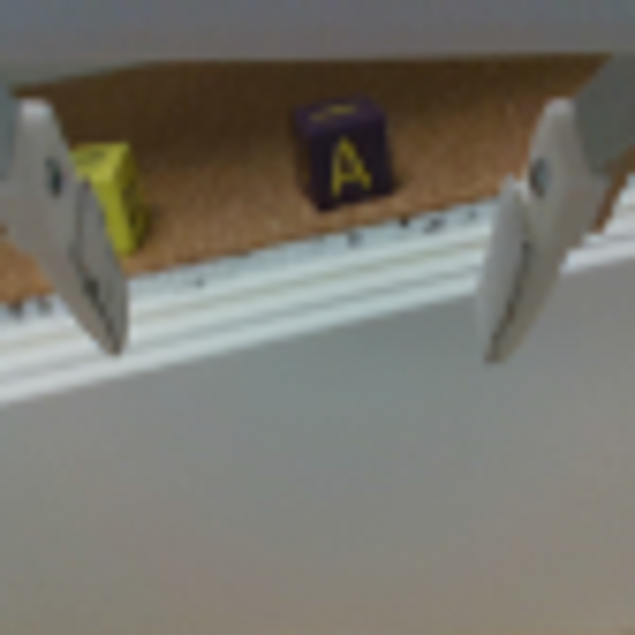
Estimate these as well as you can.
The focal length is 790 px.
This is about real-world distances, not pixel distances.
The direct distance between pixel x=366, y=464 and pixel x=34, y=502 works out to 10.2 centimeters.
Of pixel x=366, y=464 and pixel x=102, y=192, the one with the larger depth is pixel x=102, y=192.
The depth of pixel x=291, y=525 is 23.0 centimeters.
